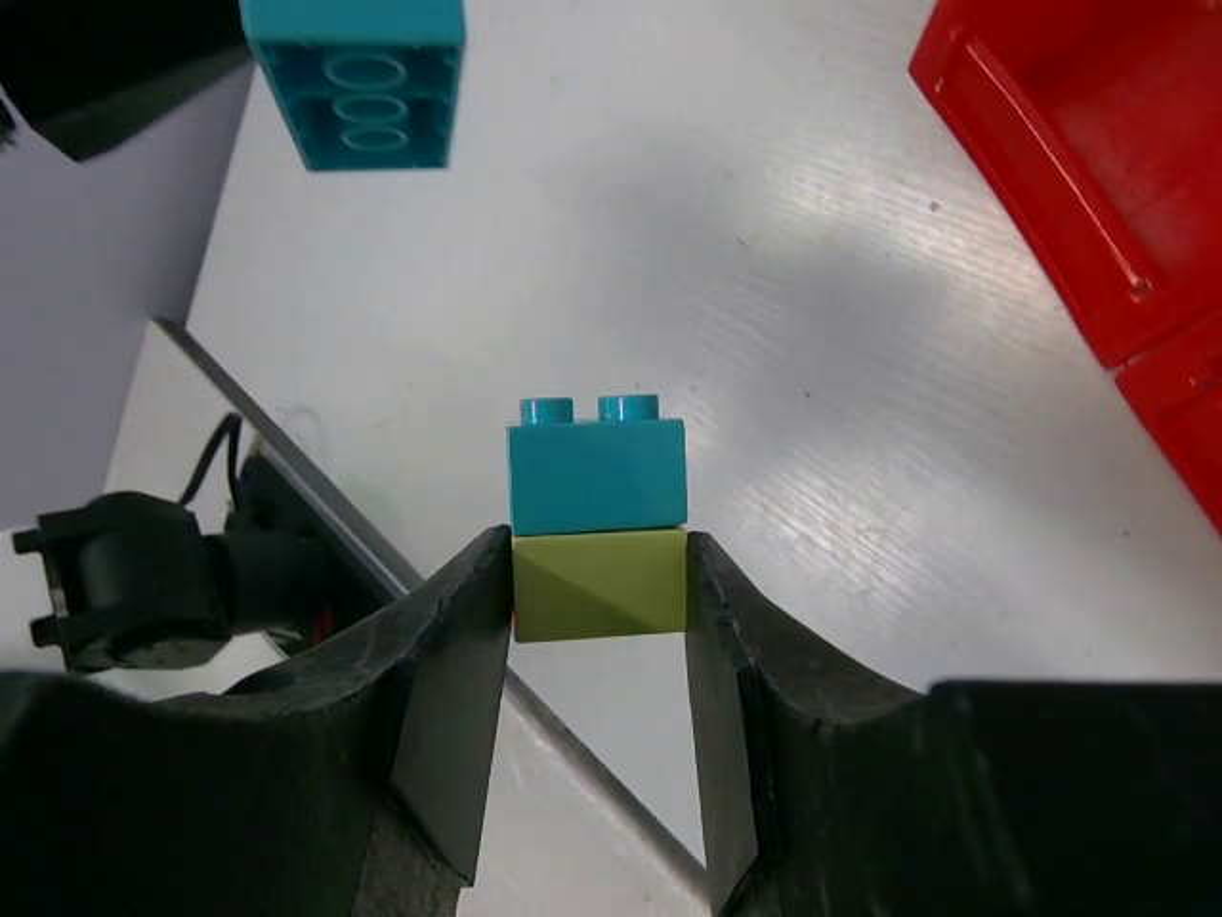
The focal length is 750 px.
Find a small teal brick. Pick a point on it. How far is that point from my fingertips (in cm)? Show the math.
Where the fingertips would meet: at (599, 548), depth ≈ 14.9 cm
Small teal brick: at (608, 472), depth ≈ 13.4 cm
Ahead = object depth - fingertip depth = 13.4 - 14.9 = -1.5 cm
Right of the fingertips ≈ 0.2 cm
Down from the fingertips ≈ -1.5 cm
Straight-line distance = √(ahead² + right² + down²) = √((-1.5)² + 0.2² + (-1.5)²) = 2.1 cm
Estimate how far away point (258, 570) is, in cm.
42.8
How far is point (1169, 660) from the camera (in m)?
0.230
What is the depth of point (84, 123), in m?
0.148
